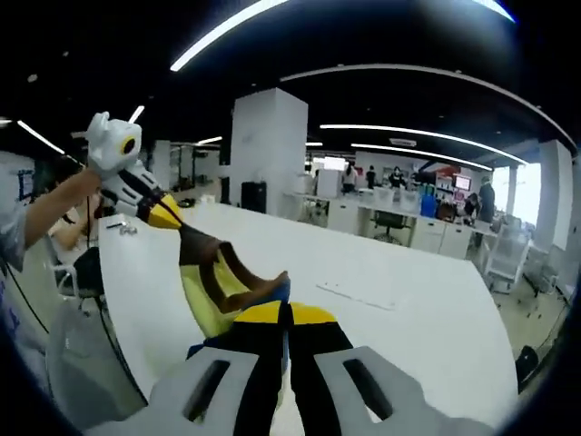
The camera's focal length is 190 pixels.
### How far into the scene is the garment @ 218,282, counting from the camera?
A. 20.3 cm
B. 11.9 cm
A

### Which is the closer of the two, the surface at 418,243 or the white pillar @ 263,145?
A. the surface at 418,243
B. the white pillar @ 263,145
A

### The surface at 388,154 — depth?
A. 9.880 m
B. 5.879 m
B

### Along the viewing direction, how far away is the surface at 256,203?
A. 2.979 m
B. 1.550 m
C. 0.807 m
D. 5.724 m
A

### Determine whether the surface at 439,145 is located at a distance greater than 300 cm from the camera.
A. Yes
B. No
A

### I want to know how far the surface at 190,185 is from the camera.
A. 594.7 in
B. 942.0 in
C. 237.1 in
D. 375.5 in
C

